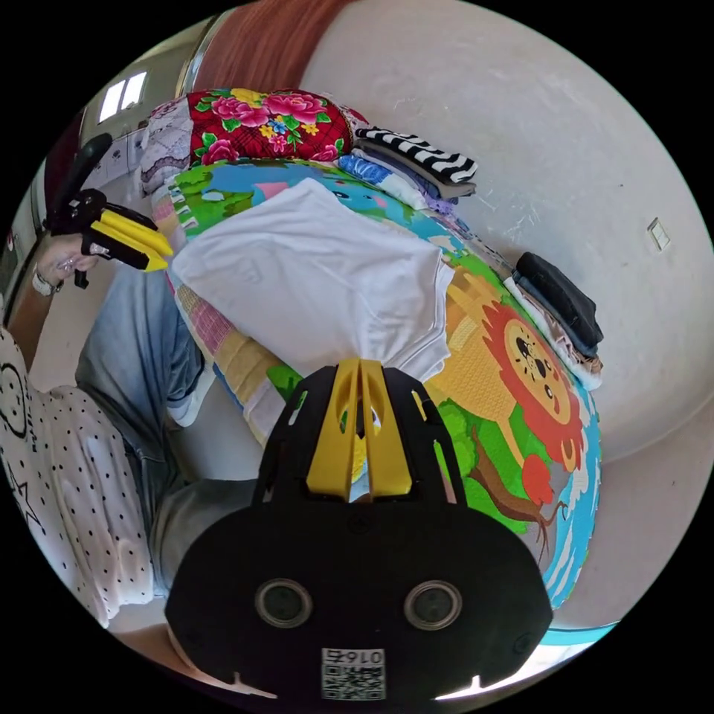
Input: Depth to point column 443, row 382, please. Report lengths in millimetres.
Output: 288 millimetres
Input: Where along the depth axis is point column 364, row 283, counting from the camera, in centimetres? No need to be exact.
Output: 30 centimetres
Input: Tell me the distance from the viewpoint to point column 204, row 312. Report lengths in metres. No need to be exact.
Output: 0.27 metres
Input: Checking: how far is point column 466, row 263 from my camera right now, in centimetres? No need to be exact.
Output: 61 centimetres
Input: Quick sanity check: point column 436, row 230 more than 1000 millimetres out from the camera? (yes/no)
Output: No
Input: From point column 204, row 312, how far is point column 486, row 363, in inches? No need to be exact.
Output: 20 inches
